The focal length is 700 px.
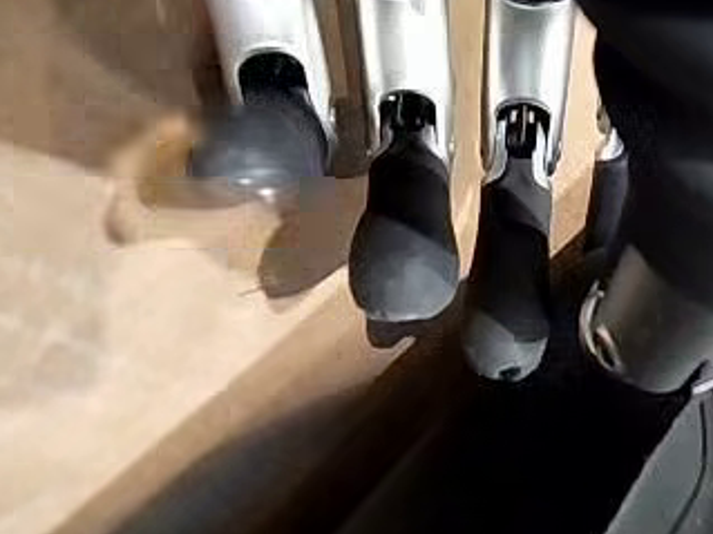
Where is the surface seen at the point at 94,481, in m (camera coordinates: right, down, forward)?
(-0.045, 0.037, 0.132)

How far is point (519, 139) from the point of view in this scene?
5.79 inches

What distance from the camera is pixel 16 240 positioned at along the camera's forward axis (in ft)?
0.364

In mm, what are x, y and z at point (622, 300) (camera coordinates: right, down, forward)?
(36, 5, 90)

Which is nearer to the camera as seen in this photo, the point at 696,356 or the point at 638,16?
the point at 638,16

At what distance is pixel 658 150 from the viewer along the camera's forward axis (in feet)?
0.206

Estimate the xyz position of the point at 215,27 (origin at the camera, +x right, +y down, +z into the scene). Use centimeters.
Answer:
(-2.2, -3.9, 11.6)

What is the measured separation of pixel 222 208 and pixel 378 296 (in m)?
0.034

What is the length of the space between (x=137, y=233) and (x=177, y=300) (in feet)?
0.050

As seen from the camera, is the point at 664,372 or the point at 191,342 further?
the point at 191,342

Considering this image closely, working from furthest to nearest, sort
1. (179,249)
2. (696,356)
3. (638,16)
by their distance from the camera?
(179,249) → (696,356) → (638,16)

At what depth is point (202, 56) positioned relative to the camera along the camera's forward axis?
12.1 cm

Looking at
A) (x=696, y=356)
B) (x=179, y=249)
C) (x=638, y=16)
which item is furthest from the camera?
(x=179, y=249)

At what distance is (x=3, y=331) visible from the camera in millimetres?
114

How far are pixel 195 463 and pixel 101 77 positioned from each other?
76 millimetres

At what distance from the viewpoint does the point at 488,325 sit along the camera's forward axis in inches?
5.06

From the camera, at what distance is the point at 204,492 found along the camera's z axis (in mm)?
149

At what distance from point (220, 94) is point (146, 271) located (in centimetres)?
3.3

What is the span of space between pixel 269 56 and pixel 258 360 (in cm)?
6.2

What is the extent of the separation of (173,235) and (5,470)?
44 millimetres

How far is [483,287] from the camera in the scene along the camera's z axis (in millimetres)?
133

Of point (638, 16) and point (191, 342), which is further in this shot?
point (191, 342)

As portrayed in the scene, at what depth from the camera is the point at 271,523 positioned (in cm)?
16.6
